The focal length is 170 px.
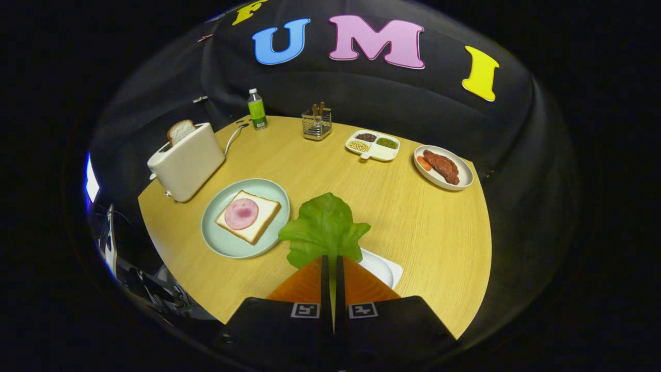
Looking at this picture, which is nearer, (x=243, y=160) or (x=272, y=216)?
(x=272, y=216)

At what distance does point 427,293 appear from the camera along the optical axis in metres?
0.207

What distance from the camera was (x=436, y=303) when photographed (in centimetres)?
18.8

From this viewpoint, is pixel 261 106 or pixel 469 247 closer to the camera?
pixel 469 247

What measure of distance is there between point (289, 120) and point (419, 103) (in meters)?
0.564

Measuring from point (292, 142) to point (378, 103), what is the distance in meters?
0.368

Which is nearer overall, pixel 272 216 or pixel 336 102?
pixel 272 216

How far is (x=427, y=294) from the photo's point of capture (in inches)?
8.10

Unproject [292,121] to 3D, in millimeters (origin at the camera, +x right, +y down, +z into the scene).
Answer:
(-197, -371, 691)

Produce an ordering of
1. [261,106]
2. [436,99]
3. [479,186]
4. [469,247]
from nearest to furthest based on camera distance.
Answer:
[469,247]
[479,186]
[436,99]
[261,106]

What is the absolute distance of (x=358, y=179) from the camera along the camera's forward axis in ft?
1.377

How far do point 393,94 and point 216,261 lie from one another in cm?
76.4

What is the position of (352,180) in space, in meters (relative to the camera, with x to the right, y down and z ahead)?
(0.043, -0.035, 0.415)

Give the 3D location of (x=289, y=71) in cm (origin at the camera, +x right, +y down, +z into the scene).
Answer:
(-19.9, -60.8, 53.4)

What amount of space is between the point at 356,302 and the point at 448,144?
719 mm

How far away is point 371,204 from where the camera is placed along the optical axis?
0.360 meters

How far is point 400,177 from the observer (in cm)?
42.3

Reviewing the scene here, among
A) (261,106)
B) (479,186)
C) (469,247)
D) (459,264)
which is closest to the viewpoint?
(459,264)

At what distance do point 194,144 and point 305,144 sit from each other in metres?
0.355

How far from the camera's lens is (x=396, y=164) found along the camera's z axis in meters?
0.463

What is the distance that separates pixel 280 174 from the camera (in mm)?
428

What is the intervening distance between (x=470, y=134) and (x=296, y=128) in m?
0.712

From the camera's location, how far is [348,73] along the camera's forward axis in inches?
19.02
